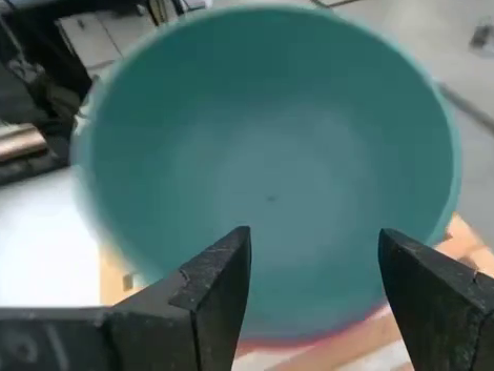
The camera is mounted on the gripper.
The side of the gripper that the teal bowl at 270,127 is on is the left.
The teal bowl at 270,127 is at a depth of 214 millimetres.
